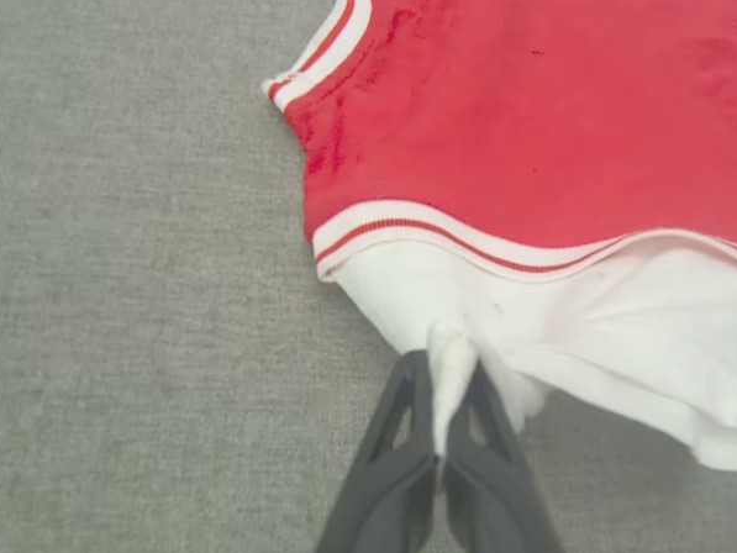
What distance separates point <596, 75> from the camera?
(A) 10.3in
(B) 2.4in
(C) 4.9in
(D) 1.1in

A

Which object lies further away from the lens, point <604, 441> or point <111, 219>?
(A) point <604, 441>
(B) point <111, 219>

B

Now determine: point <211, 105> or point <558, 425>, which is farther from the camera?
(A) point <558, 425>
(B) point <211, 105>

B

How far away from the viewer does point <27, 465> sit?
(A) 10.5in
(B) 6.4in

B

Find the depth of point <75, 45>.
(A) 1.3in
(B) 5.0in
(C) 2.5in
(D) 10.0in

D

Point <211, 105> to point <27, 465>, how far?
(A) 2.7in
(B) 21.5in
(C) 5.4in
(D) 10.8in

C

